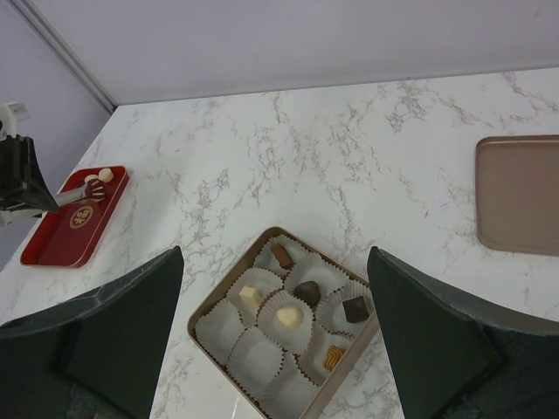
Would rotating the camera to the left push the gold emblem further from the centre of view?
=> no
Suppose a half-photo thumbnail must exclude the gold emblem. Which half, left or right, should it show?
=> right
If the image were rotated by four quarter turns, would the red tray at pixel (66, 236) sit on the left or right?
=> left
